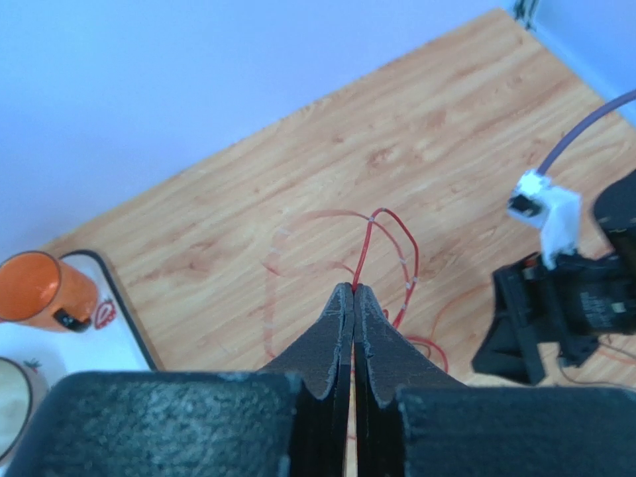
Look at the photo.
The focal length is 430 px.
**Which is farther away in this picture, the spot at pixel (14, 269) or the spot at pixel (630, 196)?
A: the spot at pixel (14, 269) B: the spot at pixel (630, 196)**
A: the spot at pixel (14, 269)

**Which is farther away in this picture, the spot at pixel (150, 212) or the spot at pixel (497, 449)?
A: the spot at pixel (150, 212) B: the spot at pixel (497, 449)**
A: the spot at pixel (150, 212)

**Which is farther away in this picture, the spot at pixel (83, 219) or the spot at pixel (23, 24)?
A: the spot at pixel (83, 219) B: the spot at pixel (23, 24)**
A: the spot at pixel (83, 219)

